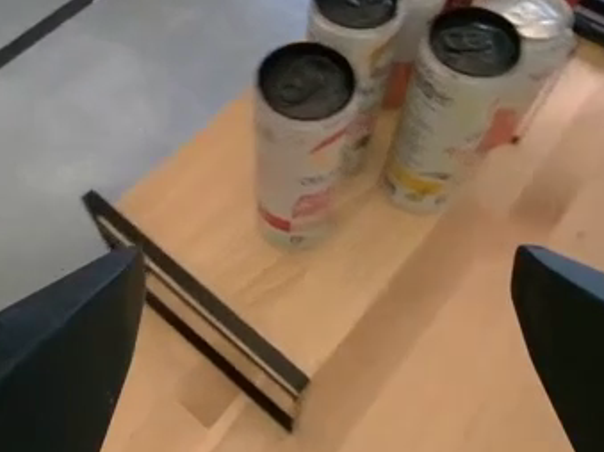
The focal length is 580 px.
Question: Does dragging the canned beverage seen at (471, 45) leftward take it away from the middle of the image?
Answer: no

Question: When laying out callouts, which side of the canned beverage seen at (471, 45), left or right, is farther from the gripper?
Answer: right

